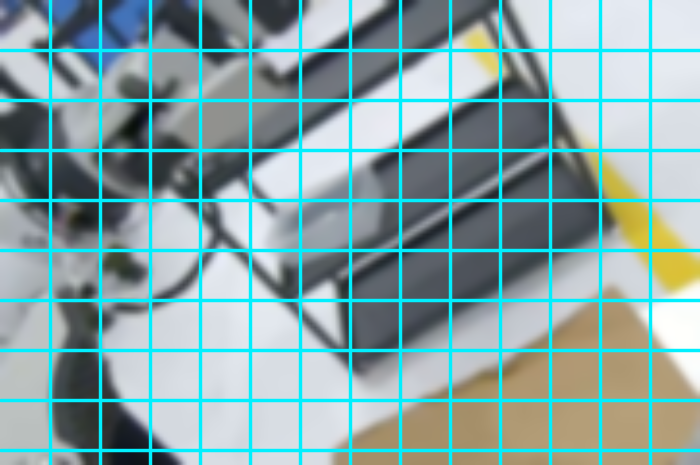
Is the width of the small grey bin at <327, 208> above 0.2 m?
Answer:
Yes.
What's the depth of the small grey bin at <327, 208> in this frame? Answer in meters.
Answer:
Approximately 1.65 m.
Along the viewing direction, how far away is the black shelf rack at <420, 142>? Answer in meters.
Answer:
Approximately 1.70 m.
